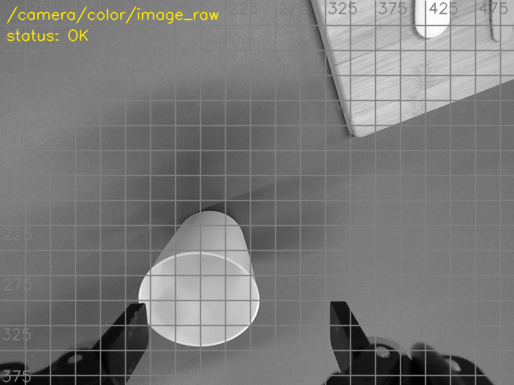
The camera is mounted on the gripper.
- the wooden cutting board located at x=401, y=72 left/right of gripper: right
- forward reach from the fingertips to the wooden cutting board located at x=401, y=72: 65 mm
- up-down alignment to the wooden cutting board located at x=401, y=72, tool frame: 137 mm up
